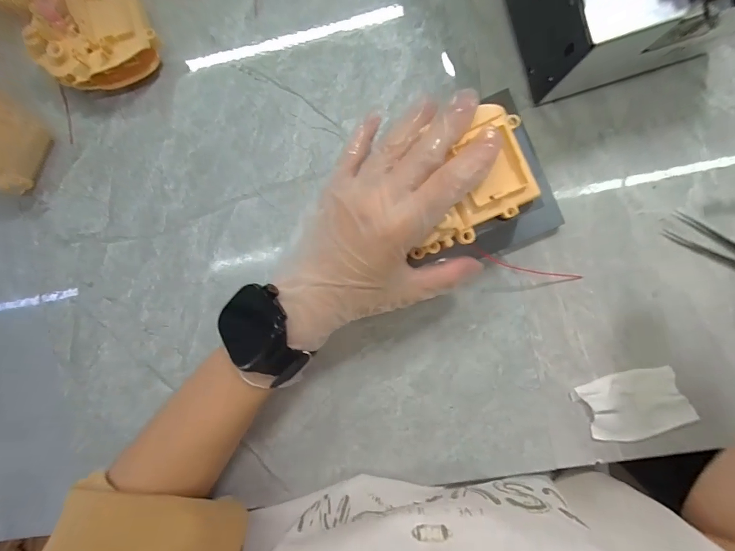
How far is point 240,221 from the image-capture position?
0.298m

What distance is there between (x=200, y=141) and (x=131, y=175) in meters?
0.066

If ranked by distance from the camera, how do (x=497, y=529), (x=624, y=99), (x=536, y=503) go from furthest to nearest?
(x=624, y=99) > (x=536, y=503) > (x=497, y=529)

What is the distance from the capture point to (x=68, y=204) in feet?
0.995

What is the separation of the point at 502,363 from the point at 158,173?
32.1 cm

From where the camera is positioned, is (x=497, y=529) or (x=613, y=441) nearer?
(x=497, y=529)

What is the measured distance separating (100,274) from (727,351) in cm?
49.8

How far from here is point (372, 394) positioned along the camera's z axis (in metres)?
0.301

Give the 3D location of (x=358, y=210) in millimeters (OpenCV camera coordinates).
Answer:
(-6, -37, 212)

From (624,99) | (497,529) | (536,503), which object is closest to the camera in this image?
(497,529)

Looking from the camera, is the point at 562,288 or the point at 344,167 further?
the point at 562,288

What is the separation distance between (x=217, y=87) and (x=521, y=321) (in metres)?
0.307

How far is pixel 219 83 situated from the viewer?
0.292 metres

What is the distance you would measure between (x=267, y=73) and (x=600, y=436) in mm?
385

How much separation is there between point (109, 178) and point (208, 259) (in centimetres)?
11.3

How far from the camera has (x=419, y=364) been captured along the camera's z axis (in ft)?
0.974

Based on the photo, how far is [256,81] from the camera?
0.293 metres

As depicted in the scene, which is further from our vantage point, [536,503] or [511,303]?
[511,303]

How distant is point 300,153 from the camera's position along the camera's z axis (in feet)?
0.963

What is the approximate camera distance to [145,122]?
297mm

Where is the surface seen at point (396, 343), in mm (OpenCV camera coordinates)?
(21, 54, 296)

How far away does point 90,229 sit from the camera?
0.301m

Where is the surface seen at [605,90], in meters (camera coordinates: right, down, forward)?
(0.174, -0.137, 0.284)
